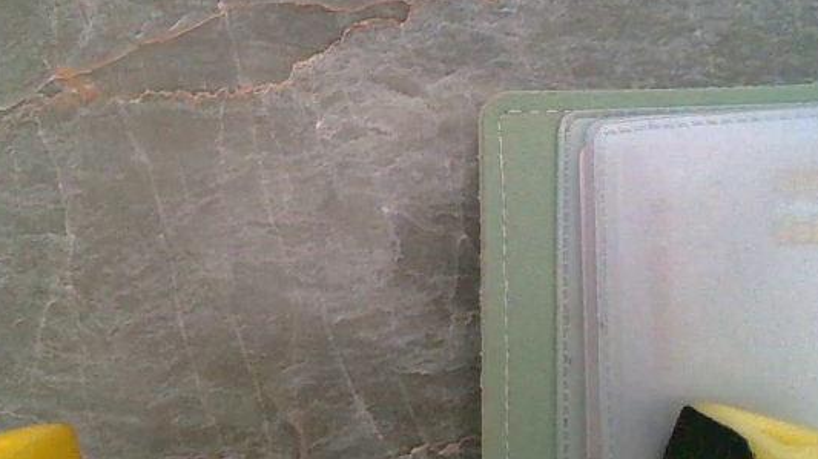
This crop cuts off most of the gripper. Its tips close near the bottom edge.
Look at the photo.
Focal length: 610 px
- Is the robot's tool lined up with the green wallet, allowing 2 centimeters of error? Yes or no?
- no
- From the fingertips, how far forward (along the gripper axis) is the green wallet? Round it.
- approximately 3 centimeters
